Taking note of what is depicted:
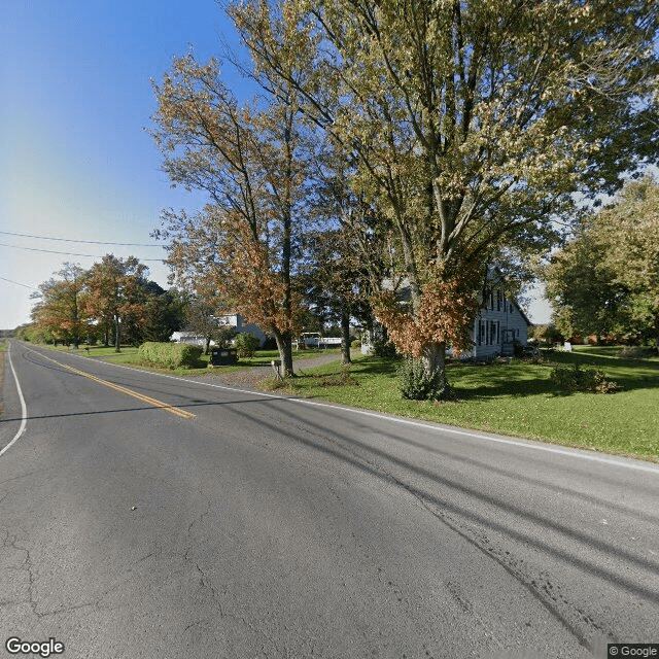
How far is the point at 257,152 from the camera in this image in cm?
1742

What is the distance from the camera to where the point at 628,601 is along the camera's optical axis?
279 cm

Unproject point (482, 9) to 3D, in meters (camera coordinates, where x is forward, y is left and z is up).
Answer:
(9.03, -3.95, 8.26)

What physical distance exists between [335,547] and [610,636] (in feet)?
7.44

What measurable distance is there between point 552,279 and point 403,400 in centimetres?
2374

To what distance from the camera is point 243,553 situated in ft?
11.8

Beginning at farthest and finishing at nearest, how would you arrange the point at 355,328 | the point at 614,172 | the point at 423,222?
the point at 355,328 > the point at 423,222 > the point at 614,172

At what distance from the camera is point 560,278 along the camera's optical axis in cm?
2978

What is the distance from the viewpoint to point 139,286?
58.0m

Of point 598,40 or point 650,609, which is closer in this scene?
point 650,609

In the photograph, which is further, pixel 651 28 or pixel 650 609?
pixel 651 28

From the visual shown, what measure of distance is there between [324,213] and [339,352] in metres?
17.1

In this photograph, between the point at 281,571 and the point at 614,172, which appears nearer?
the point at 281,571

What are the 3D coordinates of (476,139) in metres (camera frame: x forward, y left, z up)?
(9.34, -3.92, 5.08)

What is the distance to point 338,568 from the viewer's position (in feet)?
10.8

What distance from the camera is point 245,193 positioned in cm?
1839

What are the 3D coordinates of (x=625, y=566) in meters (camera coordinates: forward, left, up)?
(3.23, -2.73, -2.19)

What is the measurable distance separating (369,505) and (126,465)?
458cm

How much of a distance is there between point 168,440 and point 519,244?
15715 millimetres

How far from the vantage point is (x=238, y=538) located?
12.8ft

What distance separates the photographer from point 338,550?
361 cm

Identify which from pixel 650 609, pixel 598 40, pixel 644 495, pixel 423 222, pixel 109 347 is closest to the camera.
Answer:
pixel 650 609

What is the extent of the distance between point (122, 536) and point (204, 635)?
2.02m
